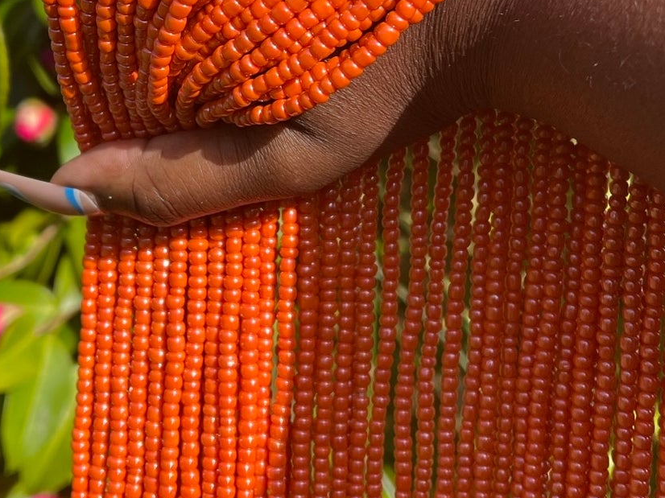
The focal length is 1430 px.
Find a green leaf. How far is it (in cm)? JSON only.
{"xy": [40, 418], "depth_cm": 47.8}
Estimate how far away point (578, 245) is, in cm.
36.9
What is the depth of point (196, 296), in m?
0.387
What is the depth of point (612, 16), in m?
0.314
